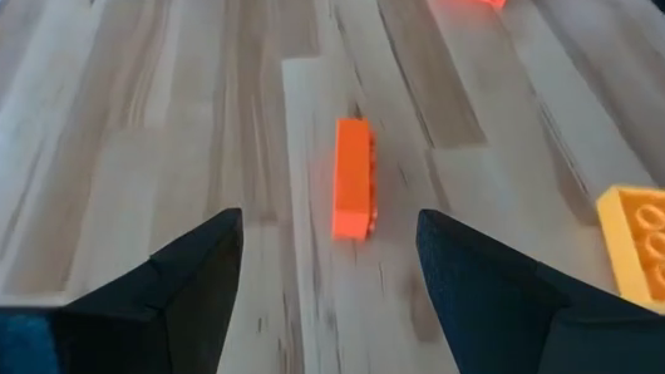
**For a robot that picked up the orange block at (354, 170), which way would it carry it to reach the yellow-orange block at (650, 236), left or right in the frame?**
Right.

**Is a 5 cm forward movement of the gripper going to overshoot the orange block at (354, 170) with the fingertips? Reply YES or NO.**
NO.

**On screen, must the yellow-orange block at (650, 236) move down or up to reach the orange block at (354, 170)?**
Up.

